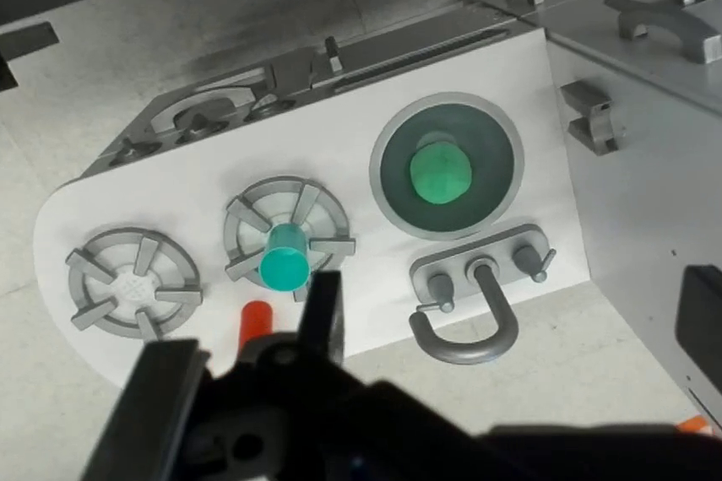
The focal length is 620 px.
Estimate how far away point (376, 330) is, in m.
0.72
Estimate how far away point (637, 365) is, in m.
1.33
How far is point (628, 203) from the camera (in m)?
0.52
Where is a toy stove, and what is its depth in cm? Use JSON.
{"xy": [359, 158], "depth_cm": 63.1}
